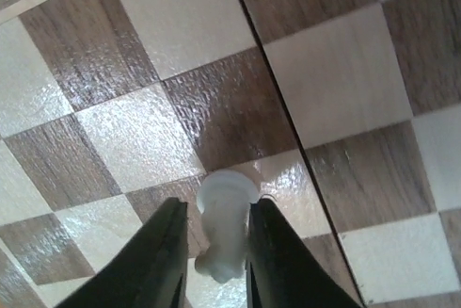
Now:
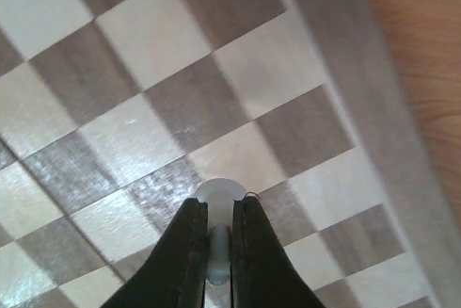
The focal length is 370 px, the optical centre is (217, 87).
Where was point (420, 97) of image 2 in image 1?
out of view
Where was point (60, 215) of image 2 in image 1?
[326, 231]
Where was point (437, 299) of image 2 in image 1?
out of view
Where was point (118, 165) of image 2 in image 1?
[447, 180]
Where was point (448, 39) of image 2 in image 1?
out of view
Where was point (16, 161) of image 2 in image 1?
[295, 149]
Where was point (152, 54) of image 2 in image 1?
out of view
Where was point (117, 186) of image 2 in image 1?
[429, 209]
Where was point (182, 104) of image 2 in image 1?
out of view
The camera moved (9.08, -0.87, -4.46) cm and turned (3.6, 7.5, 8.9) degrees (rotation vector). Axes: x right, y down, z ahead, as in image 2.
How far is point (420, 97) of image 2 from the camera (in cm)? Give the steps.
In image 1: out of view, so can't triangulate
Depth by eye ~ 16.5 cm
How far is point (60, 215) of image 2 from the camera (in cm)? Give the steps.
In image 1: (326, 231)
Lens distortion: small
Without the rotation = (326, 231) rotated by (-3.6, -7.5, -8.9) degrees = (300, 238)
Parallax in x = 300 - 60 = 240 px
Pixels from centre = 300 - 217 = 83 px
Depth = (focal length * move right - pixels from centre * move ahead) / parallax = (370 * 9.08 - 83 * (-4.46)) / 240 = (3359.6 - (-370.18)) / 240 = 3729.78 / 240 = 15.5 cm
